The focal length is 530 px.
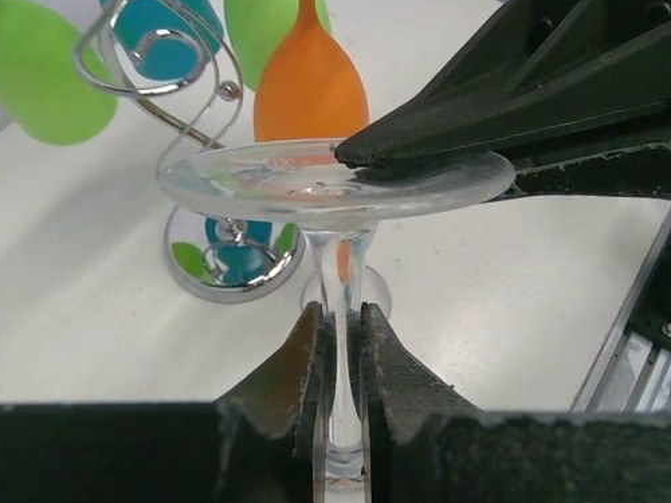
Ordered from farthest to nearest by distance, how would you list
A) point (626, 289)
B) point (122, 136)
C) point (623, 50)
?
1. point (122, 136)
2. point (626, 289)
3. point (623, 50)

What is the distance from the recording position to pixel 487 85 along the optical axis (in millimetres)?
131

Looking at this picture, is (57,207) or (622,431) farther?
(57,207)

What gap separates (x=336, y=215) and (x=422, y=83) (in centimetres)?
61.1

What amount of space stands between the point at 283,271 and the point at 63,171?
29.5cm

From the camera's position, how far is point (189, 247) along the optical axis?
545mm

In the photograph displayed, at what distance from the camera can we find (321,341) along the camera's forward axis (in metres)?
0.11

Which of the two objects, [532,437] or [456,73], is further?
[456,73]

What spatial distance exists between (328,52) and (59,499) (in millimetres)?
310

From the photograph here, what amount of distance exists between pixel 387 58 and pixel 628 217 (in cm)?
35.5

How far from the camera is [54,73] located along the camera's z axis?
0.36m

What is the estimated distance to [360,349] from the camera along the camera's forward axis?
4.53 inches

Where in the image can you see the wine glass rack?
(232,293)

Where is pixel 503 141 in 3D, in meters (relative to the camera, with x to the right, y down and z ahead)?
(0.036, -0.023, 0.111)

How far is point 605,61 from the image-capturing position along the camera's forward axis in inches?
3.99

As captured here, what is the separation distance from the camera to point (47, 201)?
0.59 meters

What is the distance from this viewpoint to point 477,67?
13.8 centimetres

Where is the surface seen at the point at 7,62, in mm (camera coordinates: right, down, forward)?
(-214, -123, 345)
